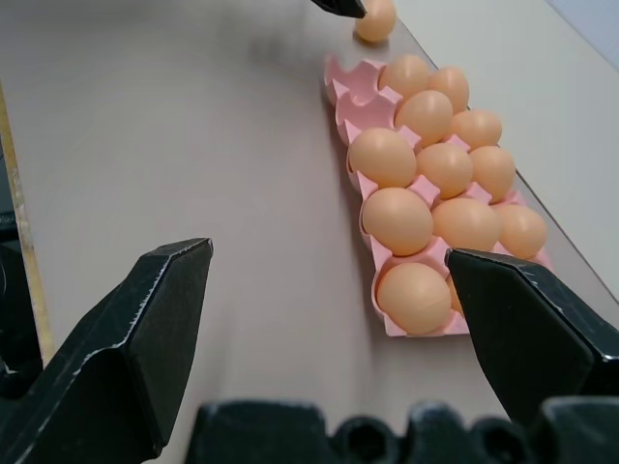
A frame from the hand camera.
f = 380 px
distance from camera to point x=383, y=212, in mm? Point x=383, y=212 sits about 221mm away.
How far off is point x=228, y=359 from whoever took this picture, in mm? Around 188mm.
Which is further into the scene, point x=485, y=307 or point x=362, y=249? Point x=362, y=249 is further away.
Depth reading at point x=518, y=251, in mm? Depth: 251mm.
